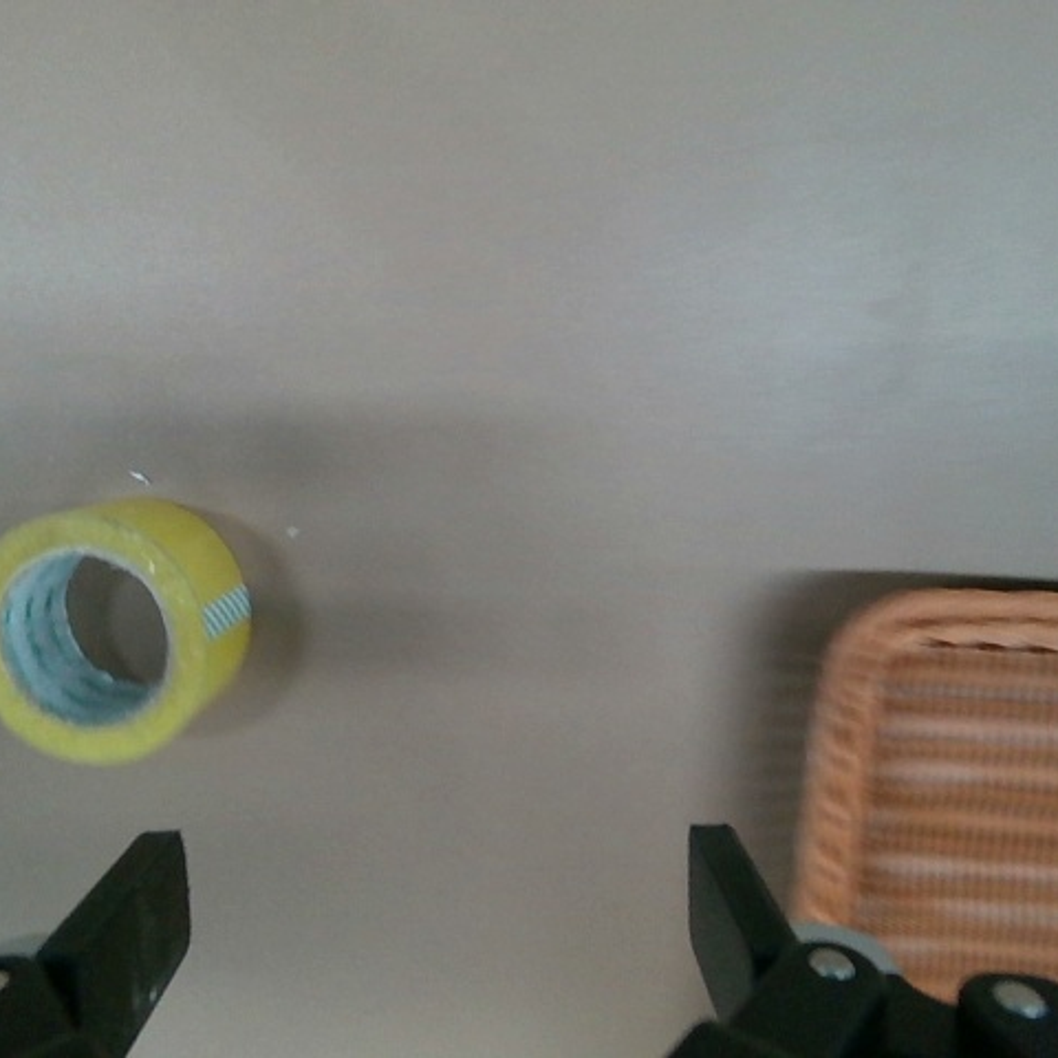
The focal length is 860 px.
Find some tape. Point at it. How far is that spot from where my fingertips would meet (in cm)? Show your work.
Where the fingertips would meet: pixel (438, 843), depth ≈ 16.4 cm
Tape: pixel (76, 710), depth ≈ 35.6 cm
Ahead = object depth - fingertip depth = 35.6 - 16.4 = 19.2 cm
Right of the fingertips ≈ -16.5 cm
Down from the fingertips ≈ 1.5 cm
Straight-line distance = sqrt(ahead^2 + right^2 + down^2) = sqrt(19.2^2 + (-16.5)^2 + 1.5^2) = 25.4 cm
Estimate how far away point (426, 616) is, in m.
0.38
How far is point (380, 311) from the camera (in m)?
0.35
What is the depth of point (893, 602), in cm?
30.9
